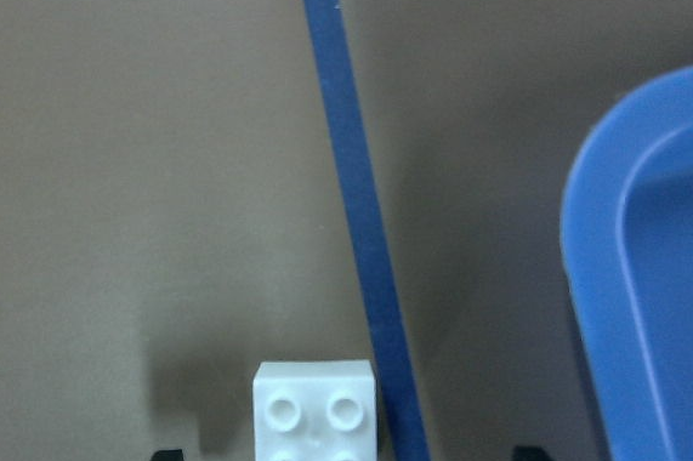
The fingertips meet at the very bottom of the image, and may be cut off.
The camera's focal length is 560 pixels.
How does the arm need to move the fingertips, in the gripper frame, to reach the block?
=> Left 0.011 metres, up 0.018 metres and back 0.008 metres.
